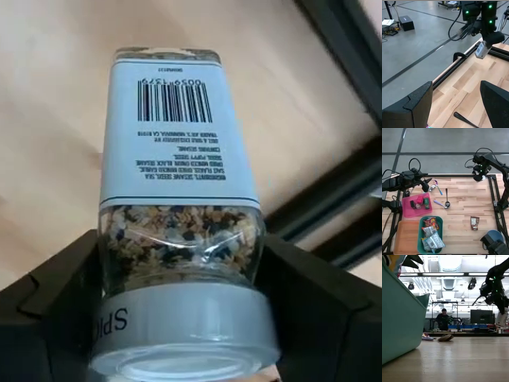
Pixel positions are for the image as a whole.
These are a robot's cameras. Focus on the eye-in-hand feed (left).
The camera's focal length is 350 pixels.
(1) what is distance of the spot at pixel 292,285 to the camera
Measure in m. Digits only.
Solution: 0.085
(2) The spice jar @ 175,181 to the spot at pixel 176,253, how far in m? Digits only.
Solution: 0.019
(3) Depth reading at the spice jar @ 175,181 in m? Digits only.
Solution: 0.090
(4) Estimate how far from the lens the spot at pixel 97,111 is. Measure in m. Digits only.
Solution: 0.208
